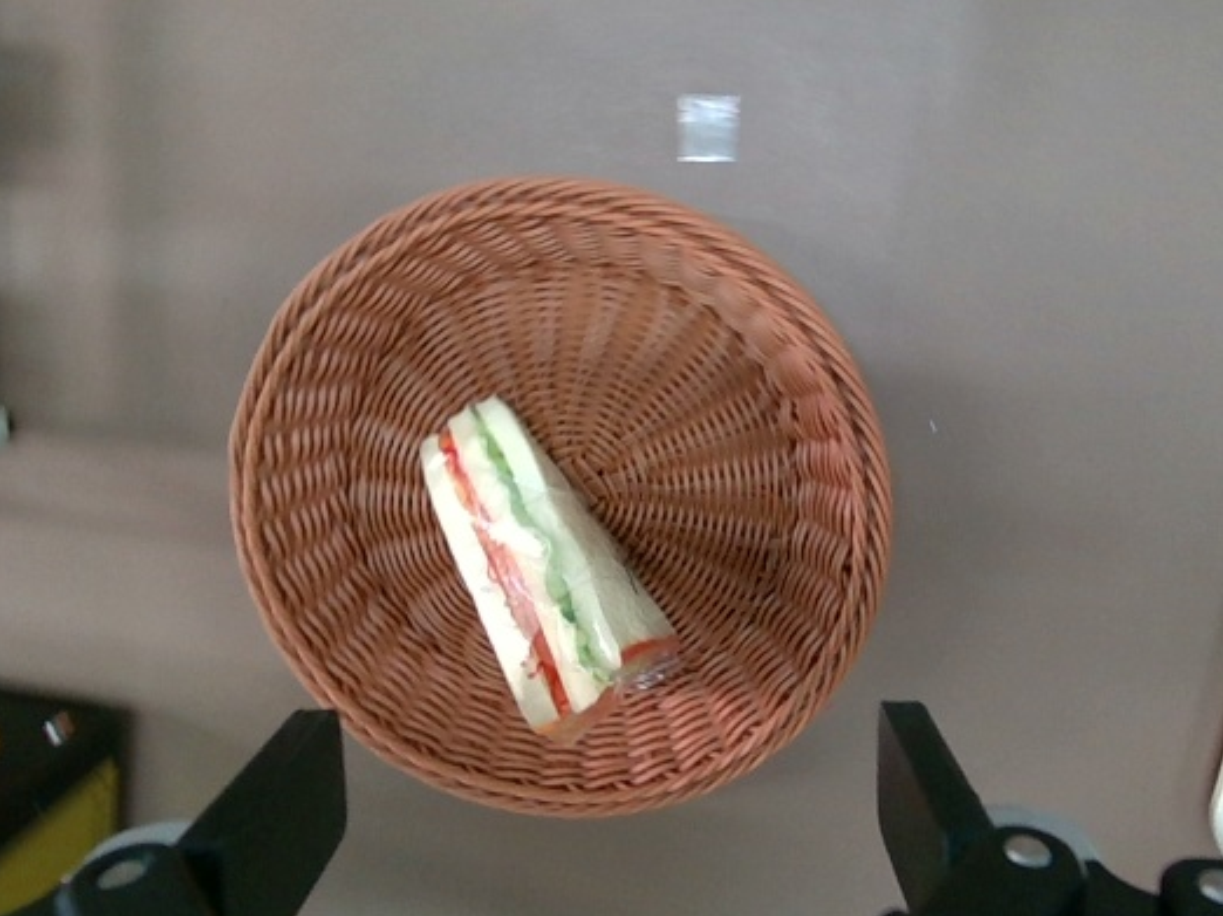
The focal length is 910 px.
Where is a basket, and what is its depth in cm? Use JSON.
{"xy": [818, 469], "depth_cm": 41.6}
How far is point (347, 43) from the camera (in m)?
0.430
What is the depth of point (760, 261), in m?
0.377
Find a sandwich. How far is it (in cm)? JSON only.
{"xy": [540, 575], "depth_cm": 36.5}
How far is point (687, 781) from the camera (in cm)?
42.0
